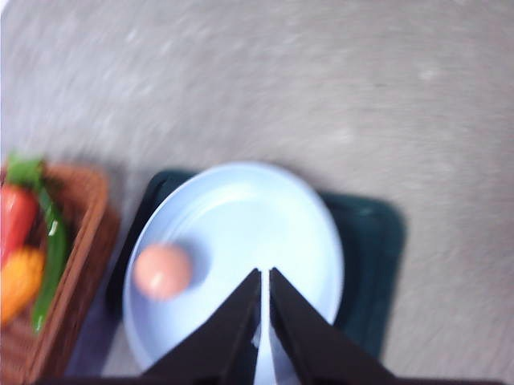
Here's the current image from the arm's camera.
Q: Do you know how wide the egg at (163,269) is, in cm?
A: 5.1 centimeters
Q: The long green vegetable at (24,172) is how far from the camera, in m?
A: 0.404 meters
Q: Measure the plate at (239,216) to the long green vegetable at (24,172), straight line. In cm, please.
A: 25.5 centimeters
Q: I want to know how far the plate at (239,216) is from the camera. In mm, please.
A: 337 millimeters
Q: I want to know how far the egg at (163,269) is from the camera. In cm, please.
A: 31.0 centimeters
